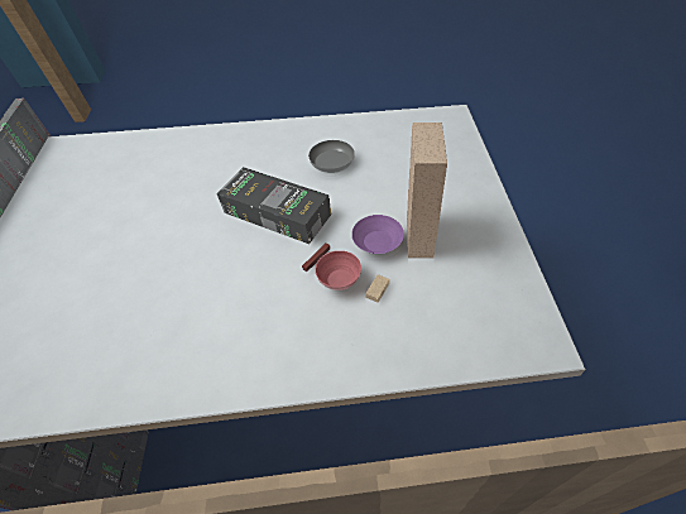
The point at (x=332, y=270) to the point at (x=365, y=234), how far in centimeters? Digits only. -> 11.5
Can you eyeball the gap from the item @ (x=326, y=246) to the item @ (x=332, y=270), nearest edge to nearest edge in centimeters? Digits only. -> 3.1
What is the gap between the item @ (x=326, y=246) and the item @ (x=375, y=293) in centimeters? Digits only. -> 12.7
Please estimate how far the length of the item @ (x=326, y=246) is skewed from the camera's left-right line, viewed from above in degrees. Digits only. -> 52
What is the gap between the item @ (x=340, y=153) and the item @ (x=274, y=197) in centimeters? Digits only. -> 10.5
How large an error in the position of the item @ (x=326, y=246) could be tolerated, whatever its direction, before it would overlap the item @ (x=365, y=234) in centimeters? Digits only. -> 5.1
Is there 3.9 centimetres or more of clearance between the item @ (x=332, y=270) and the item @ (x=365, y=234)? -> Nope
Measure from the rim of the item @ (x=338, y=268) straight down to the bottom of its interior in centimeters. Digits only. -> 3.6
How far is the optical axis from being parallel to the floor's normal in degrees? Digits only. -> 39
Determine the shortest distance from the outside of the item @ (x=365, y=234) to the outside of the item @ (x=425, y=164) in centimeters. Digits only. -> 0.9
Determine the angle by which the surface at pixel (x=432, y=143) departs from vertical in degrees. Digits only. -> 90
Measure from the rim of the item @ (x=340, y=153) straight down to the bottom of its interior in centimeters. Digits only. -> 2.3
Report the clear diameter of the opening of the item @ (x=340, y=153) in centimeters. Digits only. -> 11.2
